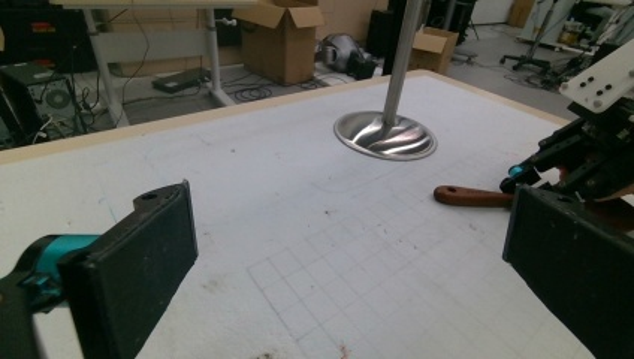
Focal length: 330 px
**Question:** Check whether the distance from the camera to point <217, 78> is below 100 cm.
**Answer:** no

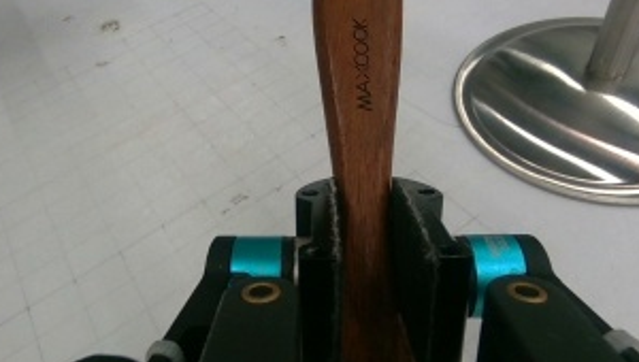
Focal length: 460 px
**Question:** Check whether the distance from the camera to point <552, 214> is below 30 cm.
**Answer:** yes

